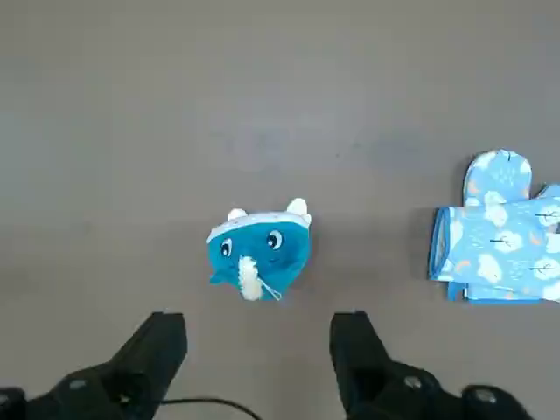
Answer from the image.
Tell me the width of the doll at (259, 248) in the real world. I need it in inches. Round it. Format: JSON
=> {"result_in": 5}
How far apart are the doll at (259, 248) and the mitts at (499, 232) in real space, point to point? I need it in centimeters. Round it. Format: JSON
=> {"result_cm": 41}
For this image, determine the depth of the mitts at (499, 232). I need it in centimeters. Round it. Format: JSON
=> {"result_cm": 55}
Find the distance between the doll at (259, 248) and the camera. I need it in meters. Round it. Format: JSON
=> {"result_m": 0.41}
